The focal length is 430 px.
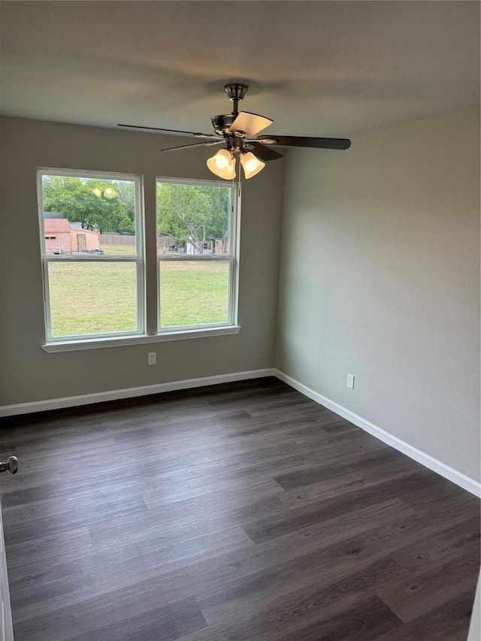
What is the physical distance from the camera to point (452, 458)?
2916 mm

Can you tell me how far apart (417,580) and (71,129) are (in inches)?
154

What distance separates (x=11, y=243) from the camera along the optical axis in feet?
11.4

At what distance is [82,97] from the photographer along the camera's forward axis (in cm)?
268

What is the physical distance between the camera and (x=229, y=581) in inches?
81.0

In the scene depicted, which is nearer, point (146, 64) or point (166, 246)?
point (146, 64)

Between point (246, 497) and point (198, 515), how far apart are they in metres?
0.34

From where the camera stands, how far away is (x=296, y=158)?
4.25m

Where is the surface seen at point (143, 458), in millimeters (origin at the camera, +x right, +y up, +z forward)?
(-707, -1013, 3115)

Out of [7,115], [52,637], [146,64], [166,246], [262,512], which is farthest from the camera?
[166,246]

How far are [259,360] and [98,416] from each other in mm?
1876

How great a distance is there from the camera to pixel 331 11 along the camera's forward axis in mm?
1510

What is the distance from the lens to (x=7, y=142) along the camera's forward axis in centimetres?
334

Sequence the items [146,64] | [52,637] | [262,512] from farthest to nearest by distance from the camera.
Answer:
[262,512], [146,64], [52,637]

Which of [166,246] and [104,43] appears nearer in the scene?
[104,43]

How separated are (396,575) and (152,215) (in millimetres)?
3331

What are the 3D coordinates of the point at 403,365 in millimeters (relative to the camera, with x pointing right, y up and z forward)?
(1242, -343, 3232)

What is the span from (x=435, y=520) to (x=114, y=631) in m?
1.84

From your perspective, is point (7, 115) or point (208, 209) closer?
point (7, 115)

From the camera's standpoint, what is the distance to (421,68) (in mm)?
2010

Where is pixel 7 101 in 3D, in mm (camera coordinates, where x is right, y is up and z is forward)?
(-1550, 1457, 2834)

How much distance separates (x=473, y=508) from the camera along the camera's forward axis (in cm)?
264

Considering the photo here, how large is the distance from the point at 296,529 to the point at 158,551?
77 cm
